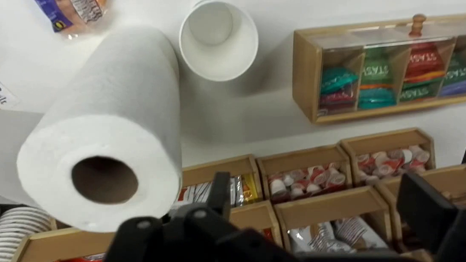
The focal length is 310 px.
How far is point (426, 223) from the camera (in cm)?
13.6
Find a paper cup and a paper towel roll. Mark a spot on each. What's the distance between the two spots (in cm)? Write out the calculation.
Paper cup: pixel (219, 31), depth: about 43.6 cm
Paper towel roll: pixel (114, 149), depth: about 20.6 cm
Offset across the image: about 17.4 cm
Depth offset = 43.6 - 20.6 = 23.0 cm
Straight-line distance = sqrt(offset across the image^2 + depth offset^2) = sqrt(17.4^2 + 23.0^2) = 28.8 cm
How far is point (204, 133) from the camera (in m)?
0.532
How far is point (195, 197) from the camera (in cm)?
51.3
